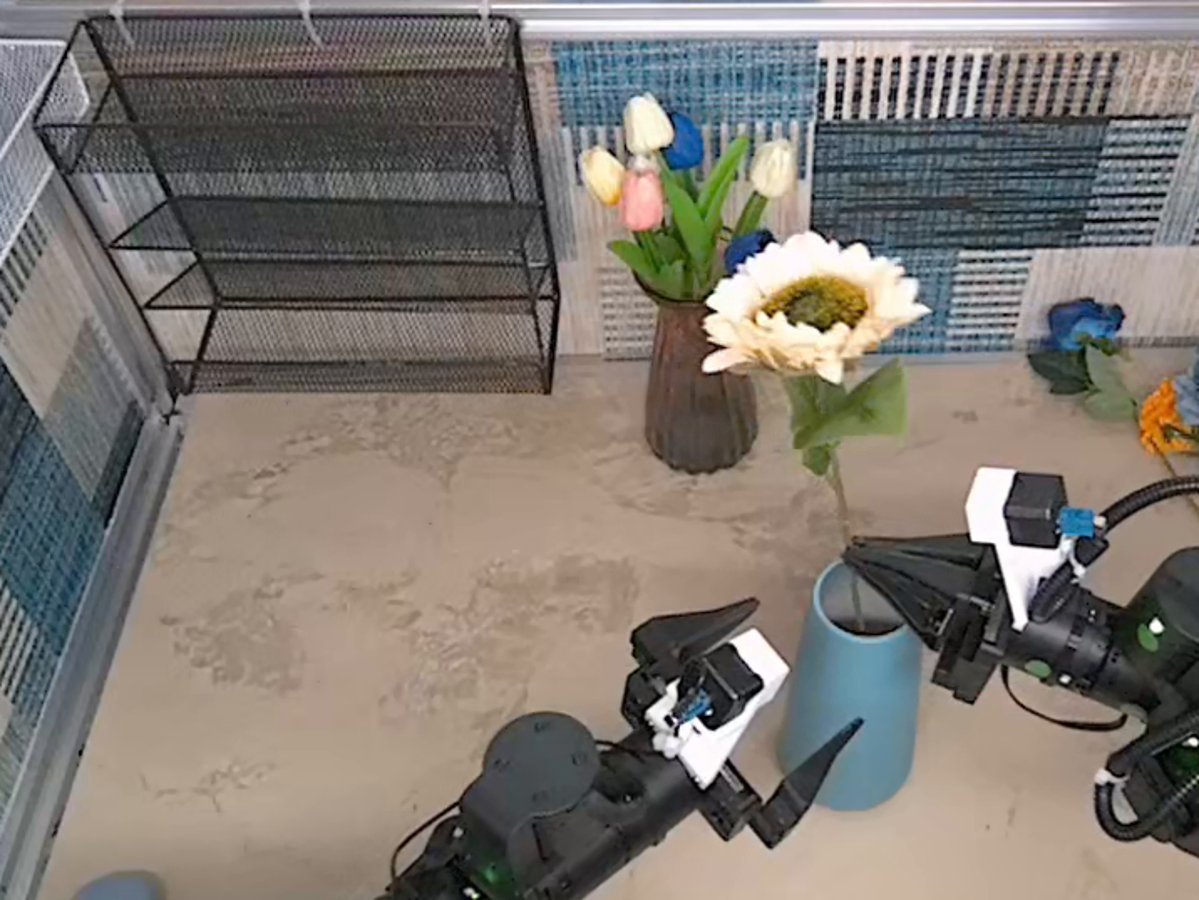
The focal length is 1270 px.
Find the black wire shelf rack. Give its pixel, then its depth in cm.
(303, 201), 112.9 cm
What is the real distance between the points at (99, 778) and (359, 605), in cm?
23.1
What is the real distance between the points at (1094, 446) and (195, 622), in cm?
80.9
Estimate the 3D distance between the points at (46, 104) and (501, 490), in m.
0.46
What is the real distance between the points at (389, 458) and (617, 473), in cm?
21.2
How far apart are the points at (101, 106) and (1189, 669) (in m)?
0.86
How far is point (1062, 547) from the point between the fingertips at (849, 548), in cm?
13.7
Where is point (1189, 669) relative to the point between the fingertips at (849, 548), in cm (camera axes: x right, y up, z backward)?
16.7, -5.8, 10.2
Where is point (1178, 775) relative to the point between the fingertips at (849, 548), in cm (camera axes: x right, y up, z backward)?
16.6, -11.6, 8.6
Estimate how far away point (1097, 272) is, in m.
1.23
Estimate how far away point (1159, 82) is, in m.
1.07
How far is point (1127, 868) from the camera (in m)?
0.92
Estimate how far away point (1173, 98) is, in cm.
108.4
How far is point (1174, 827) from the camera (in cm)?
67.6
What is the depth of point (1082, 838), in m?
0.93
